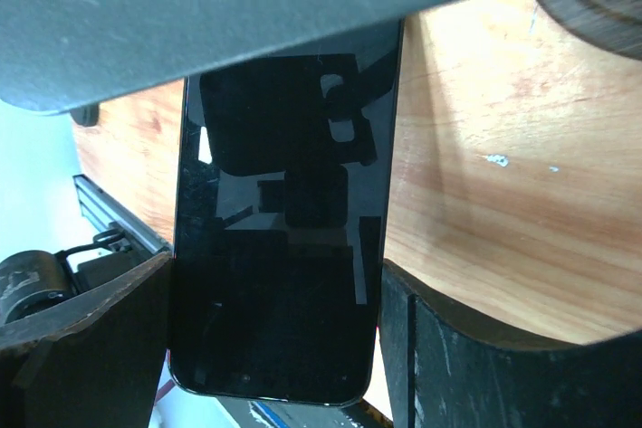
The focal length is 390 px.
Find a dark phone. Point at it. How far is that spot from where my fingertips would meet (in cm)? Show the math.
Where the fingertips would meet: at (274, 262), depth: about 14.9 cm
Dark phone: at (290, 113), depth: about 12.8 cm
Forward = object depth - fingertip depth = 12.8 - 14.9 = -2.1 cm
Right of the fingertips: about 0.6 cm
Down from the fingertips: about -5.1 cm
Straight-line distance = sqrt(forward^2 + right^2 + down^2) = sqrt((-2.1)^2 + 0.6^2 + (-5.1)^2) = 5.5 cm
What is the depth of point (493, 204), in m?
0.124
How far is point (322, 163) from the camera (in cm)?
12.8
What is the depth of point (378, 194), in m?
0.127
